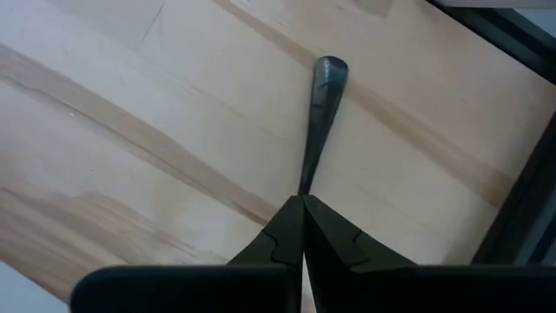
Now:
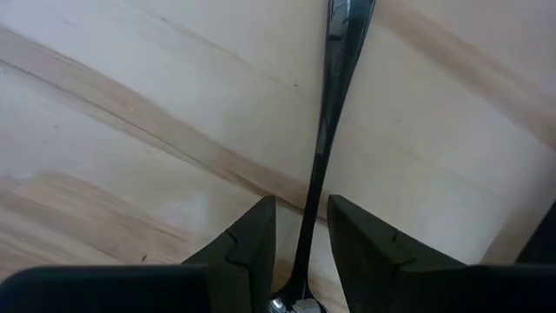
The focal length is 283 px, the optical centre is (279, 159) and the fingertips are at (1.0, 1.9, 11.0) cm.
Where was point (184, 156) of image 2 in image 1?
[196, 185]
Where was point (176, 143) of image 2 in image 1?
[192, 175]
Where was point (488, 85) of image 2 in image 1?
[432, 149]
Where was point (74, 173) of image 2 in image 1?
[110, 194]
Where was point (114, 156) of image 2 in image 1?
[143, 182]
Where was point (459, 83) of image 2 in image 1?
[410, 146]
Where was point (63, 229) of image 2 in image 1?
[96, 240]
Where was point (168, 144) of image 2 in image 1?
[185, 175]
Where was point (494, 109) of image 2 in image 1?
[436, 166]
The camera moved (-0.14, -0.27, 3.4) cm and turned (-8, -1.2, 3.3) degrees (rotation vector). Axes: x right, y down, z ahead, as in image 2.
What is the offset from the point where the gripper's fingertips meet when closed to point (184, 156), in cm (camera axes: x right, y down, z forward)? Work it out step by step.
Match in image 1: (196, 185)
Lens distortion: small
Without the rotation = (196, 185) rotated by (8, 1.2, -3.3) degrees = (203, 150)
Parallax in x = 203 − 184 = 19 px
Pixels from centre = 203 − 279 = -76 px
Depth = (focal length × move right − pixels from centre × move ahead) ÷ parallax = (283 × (-0.14) − (-76) × 3.4) ÷ 19 = (-39.62 − (-258.4)) ÷ 19 = 218.78 ÷ 19 = 11.5 cm
Right of the camera = (x − centre x) × depth ÷ focal length = (184 − 279) × 11.5 ÷ 283 = -3.9 cm
Down from the camera = (y − centre y) × depth ÷ focal length = (156 − 159) × 11.5 ÷ 283 = -0.1 cm
Offset = (right, down, depth) − fingertips = (-3.9, -0.1, 11.5) − (1.0, 1.9, 11.0) = (-4.9, -2.0, 0.5) cm
Would closing now pinch that exact spot? maybe
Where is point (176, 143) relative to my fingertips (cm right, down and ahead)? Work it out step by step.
Match in image 1: (192, 175)
Lens distortion: small
Without the rotation = (192, 175) rotated by (8, 1.2, -3.3) degrees = (198, 140)
Parallax in x = 198 − 176 = 22 px
Pixels from centre = 198 − 279 = -81 px
Depth = (focal length × move right − pixels from centre × move ahead) ÷ parallax = (283 × (-0.14) − (-81) × 3.4) ÷ 22 = (-39.62 − (-275.4)) ÷ 22 = 235.78 ÷ 22 = 10.7 cm
Right of the camera = (x − centre x) × depth ÷ focal length = (176 − 279) × 10.7 ÷ 283 = -3.9 cm
Down from the camera = (y − centre y) × depth ÷ focal length = (143 − 159) × 10.7 ÷ 283 = -0.6 cm
Offset = (right, down, depth) − fingertips = (-3.9, -0.6, 10.7) − (1.0, 1.9, 11.0) = (-4.9, -2.5, -0.3) cm
Would closing now pinch that exact spot? no
